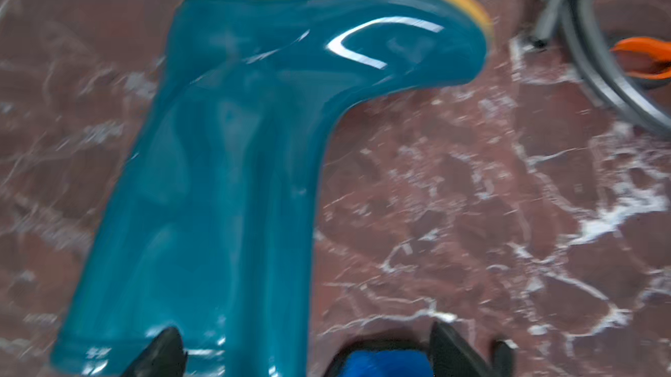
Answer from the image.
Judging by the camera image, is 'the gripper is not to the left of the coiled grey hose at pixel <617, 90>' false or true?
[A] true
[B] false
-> [B] false
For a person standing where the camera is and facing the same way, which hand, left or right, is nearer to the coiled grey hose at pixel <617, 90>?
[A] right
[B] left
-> [A] right
